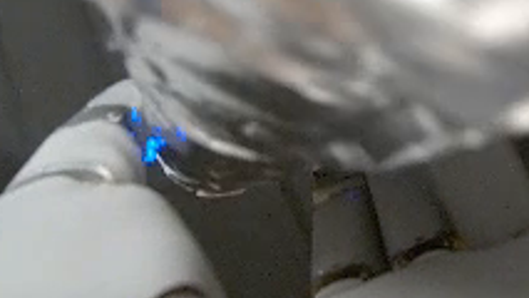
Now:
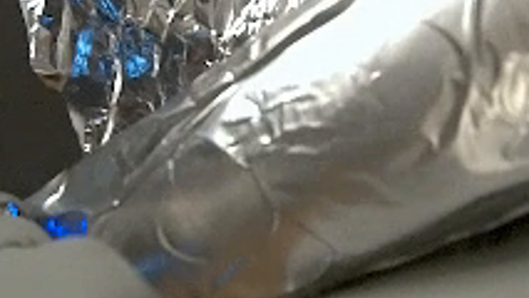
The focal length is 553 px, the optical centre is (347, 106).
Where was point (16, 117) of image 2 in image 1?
[39, 84]
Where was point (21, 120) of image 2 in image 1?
[44, 87]
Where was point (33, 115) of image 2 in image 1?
[57, 83]
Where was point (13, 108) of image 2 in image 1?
[38, 74]
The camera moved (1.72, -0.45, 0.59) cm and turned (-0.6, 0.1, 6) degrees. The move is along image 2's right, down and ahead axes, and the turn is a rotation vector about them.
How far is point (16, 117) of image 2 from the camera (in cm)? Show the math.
In image 1: (39, 84)
Lens distortion: small
With the camera's turn undone = (39, 84) rotated by (0.6, -0.1, -6) degrees = (37, 111)
Disparity in x = 37 - 16 = 21 px
Pixels from centre = 37 - 347 = -310 px
Depth = (focal length * move right - pixels from centre * move ahead) / disparity = (553 * 1.72 - (-310) * 0.59) / 21 = (951.16 - (-182.9)) / 21 = 1134.06 / 21 = 54.0 cm
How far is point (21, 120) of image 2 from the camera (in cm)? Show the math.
In image 1: (44, 87)
Lens distortion: small
With the camera's turn undone = (44, 87) rotated by (0.6, -0.1, -6) degrees = (42, 113)
Disparity in x = 42 - 21 = 21 px
Pixels from centre = 42 - 347 = -305 px
Depth = (focal length * move right - pixels from centre * move ahead) / disparity = (553 * 1.72 - (-305) * 0.59) / 21 = (951.16 - (-179.95)) / 21 = 1131.11 / 21 = 53.9 cm
